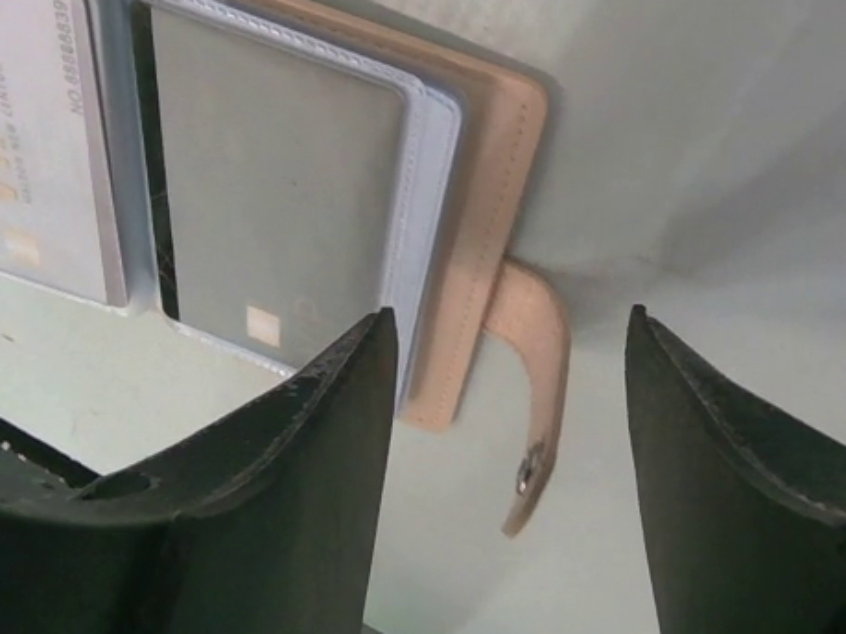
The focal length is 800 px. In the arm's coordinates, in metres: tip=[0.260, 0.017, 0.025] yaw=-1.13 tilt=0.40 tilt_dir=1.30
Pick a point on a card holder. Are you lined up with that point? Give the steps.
Card holder: pixel (489, 192)
Going straight down, the gripper lands at: (535, 271)
Gap right in the picture: about -0.009 m
Gap up in the picture: about 0.018 m
Picture right, in the arm's axes = (cos(yaw), sin(yaw)) = (cos(-1.13), sin(-1.13)) = (0.427, -0.904)
Picture up, in the arm's axes = (-sin(yaw), cos(yaw)) = (0.904, 0.427)
Move = gap right * picture right + gap up * picture up = -0.009 * (0.427, -0.904) + 0.018 * (0.904, 0.427) = (0.012, 0.016) m
New position = tip + move = (0.260, 0.017) + (0.012, 0.016) = (0.272, 0.033) m
Distance to move = sqrt(0.012^2 + 0.016^2) = 0.02000 m
Lined up (within 0.02 m)? 0.02000 >= 0.02, so no
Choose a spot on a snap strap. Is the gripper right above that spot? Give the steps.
Snap strap: pixel (542, 319)
Going straight down, the gripper lands at: (535, 271)
Gap right in the picture: about 0.002 m
Gap up in the picture: about -0.013 m
Picture right, in the arm's axes = (cos(yaw), sin(yaw)) = (cos(-1.13), sin(-1.13)) = (0.427, -0.904)
Picture up, in the arm's axes = (-sin(yaw), cos(yaw)) = (0.904, 0.427)
Move = gap right * picture right + gap up * picture up = 0.002 * (0.427, -0.904) + (-0.013) * (0.904, 0.427) = (-0.011, -0.007) m
New position = tip + move = (0.260, 0.017) + (-0.011, -0.007) = (0.249, 0.010) m
Distance to move = sqrt((-0.011)^2 + (-0.007)^2) = 0.013 m
Lined up (within 0.02 m)? 0.013 < 0.02, so yes
